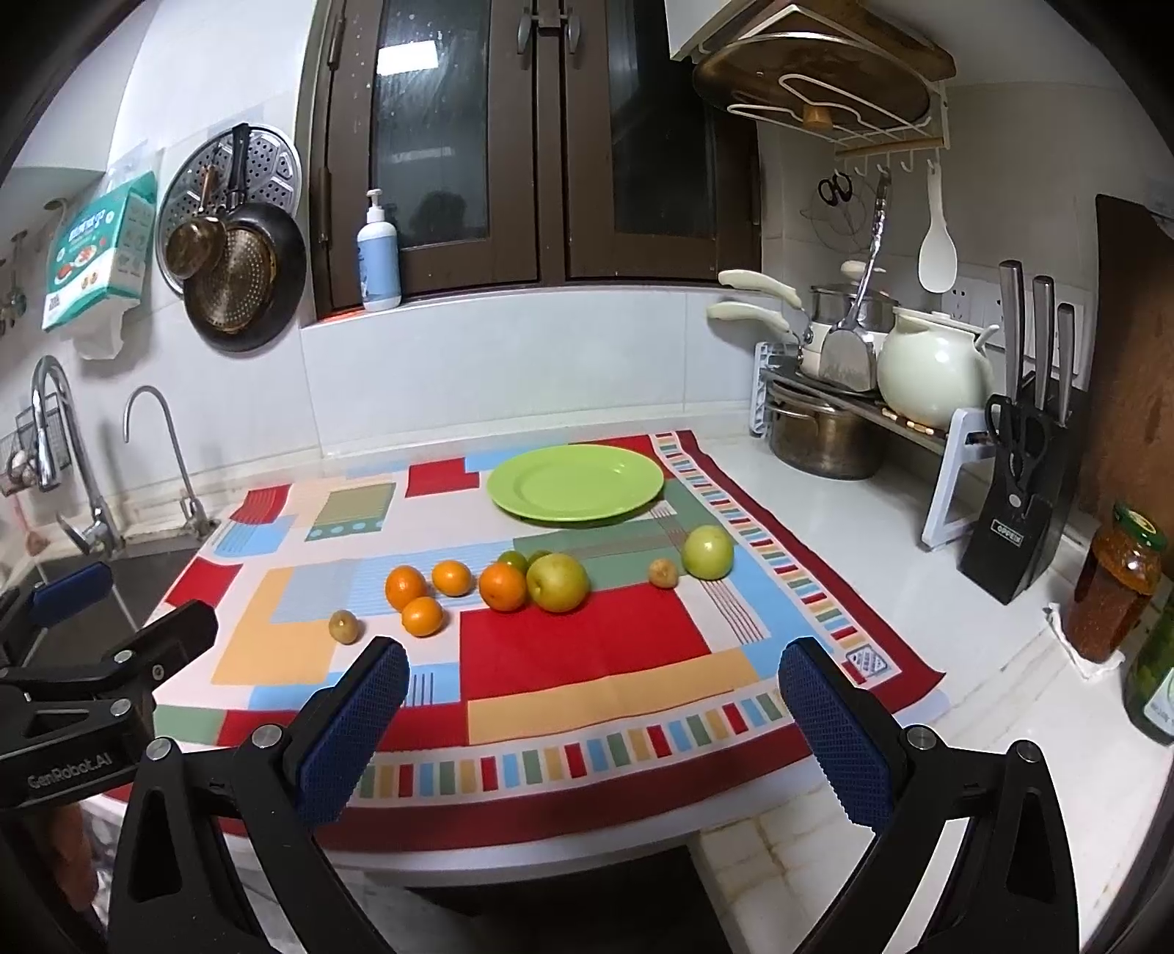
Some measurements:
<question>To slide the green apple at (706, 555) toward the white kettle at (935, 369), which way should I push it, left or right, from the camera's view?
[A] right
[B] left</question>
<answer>[A]</answer>
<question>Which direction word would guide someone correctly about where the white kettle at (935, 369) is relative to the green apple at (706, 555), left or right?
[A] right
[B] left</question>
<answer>[A]</answer>
